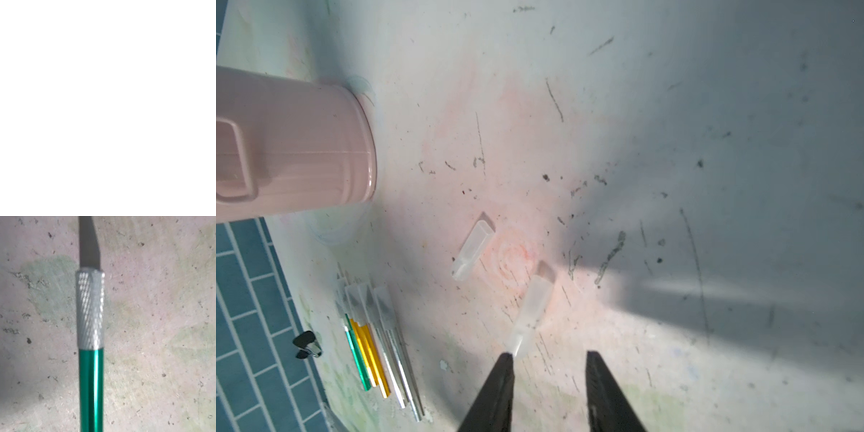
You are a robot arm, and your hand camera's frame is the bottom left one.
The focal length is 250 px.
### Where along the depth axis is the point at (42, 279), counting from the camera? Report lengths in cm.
Looks like 11.7 centimeters.

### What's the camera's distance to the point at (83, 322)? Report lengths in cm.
7.1 centimeters from the camera.

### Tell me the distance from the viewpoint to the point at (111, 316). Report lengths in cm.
Depth: 13.2 centimeters.

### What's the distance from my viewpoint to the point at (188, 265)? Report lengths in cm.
About 14.4 centimeters.

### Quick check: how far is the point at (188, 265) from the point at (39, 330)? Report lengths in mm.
My estimate is 86 millimeters.

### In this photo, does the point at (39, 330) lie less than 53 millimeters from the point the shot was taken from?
No.

